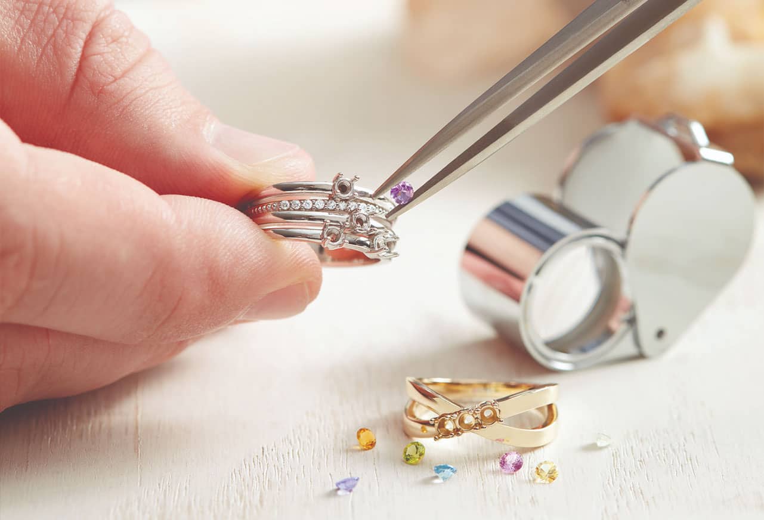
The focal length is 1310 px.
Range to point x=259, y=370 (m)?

0.182

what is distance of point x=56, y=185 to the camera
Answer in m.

0.146

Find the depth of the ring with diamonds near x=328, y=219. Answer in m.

0.161

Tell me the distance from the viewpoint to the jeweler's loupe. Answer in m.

0.181

